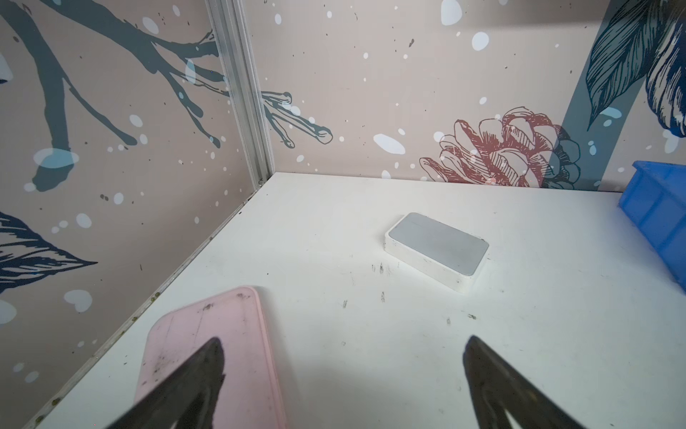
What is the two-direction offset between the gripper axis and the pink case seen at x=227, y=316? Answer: 3.8 in to the left / 3.1 in down.
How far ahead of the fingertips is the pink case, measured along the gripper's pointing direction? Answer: 3.2 in.
